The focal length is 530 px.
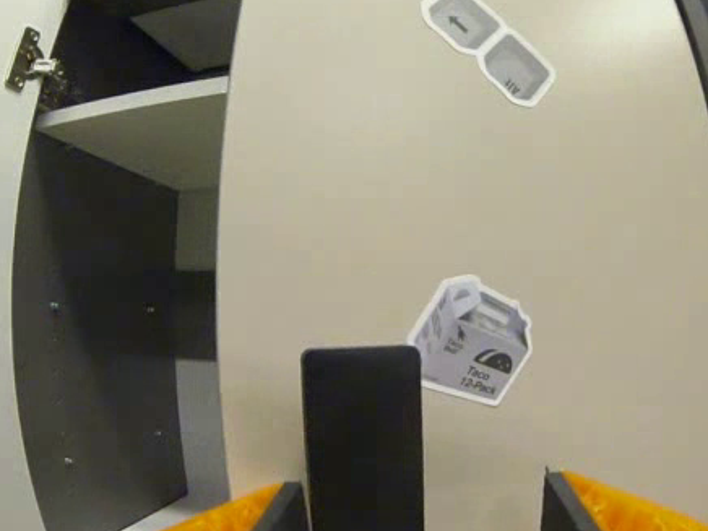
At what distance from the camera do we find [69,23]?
0.382m

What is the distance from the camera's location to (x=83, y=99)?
1.382ft

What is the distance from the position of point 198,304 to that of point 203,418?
150 mm

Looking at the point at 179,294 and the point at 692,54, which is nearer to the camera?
the point at 692,54

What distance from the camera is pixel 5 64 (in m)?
0.313

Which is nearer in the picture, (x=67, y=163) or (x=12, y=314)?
(x=12, y=314)

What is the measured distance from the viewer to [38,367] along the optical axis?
36.4 centimetres

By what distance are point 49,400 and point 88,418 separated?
58 mm

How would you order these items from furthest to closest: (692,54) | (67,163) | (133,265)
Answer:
(133,265), (67,163), (692,54)

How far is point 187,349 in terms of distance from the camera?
57.0 centimetres

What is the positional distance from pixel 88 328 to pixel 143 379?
10.6 centimetres

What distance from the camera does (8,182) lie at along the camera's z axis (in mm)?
334

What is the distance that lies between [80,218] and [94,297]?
85 millimetres

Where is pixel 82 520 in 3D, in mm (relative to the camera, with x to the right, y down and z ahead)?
(-257, 265, 376)

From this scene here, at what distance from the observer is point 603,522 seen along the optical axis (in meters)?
0.106

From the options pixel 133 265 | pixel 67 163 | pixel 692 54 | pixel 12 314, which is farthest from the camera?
pixel 133 265

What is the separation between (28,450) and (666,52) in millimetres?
538

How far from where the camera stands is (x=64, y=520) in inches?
13.93

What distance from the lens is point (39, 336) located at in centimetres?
37.1

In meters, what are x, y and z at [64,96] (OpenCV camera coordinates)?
(-0.266, -0.168, 0.393)

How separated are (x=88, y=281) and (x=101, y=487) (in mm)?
225

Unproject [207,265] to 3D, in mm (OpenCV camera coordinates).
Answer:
(-169, 1, 578)

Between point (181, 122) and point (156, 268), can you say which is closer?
point (181, 122)
